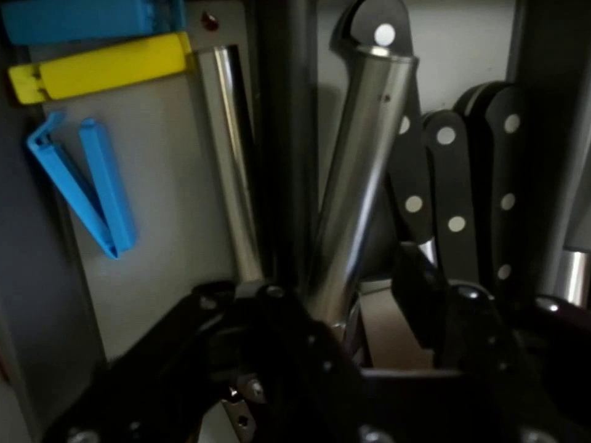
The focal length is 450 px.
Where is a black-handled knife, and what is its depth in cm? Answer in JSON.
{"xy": [446, 142], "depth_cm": 18.3}
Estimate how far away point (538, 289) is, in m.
0.196
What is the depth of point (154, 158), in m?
0.189
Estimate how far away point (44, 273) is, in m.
0.184
